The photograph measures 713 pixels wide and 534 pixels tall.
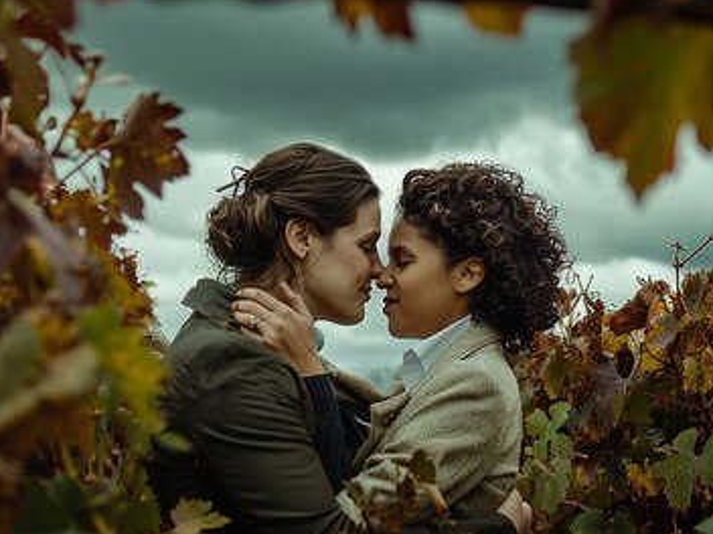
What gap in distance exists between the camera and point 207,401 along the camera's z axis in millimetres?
2825

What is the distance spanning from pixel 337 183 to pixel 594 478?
6.07 feet

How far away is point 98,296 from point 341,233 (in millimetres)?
2192

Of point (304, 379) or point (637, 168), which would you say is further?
point (304, 379)

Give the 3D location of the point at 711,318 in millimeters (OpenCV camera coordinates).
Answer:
(1250, 182, 4477)

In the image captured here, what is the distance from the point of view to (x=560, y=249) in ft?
14.3

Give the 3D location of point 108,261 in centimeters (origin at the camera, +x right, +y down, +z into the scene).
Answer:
(-37, -1, 191)

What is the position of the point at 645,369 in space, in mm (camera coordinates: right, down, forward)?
(1009, 357, 4453)

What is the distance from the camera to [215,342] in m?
2.92

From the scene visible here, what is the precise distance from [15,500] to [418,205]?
2961mm

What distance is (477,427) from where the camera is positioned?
3323 mm

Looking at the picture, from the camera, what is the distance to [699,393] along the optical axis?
4.53m

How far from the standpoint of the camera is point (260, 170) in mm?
3636

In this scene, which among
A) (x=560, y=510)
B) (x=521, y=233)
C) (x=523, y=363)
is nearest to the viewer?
(x=521, y=233)

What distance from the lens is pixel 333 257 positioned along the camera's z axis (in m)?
3.57

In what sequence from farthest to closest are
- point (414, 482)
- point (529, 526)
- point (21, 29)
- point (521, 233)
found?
1. point (521, 233)
2. point (529, 526)
3. point (414, 482)
4. point (21, 29)

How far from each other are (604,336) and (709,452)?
3.95 feet

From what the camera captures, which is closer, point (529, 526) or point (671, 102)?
point (671, 102)

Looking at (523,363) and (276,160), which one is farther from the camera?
(523,363)

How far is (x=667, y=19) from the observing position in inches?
36.4

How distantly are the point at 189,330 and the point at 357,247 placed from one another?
65 cm

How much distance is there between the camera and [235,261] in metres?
3.64

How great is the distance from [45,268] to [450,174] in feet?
9.26
